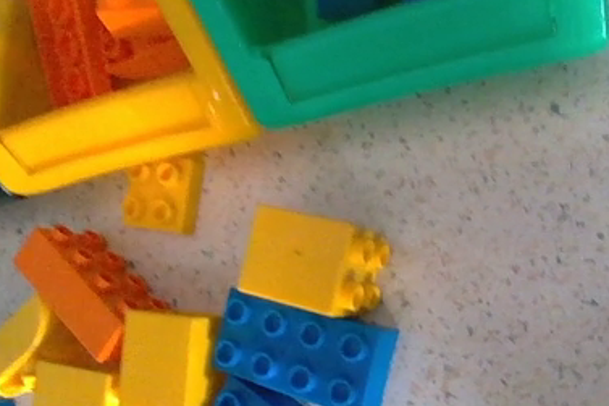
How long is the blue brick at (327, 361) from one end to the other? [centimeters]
6.4
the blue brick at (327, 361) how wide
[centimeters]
3.0
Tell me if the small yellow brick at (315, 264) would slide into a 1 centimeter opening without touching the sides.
No.
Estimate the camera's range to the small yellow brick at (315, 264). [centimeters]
21.4
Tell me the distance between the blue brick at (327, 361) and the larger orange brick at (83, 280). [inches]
4.2
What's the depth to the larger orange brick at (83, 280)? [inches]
9.8
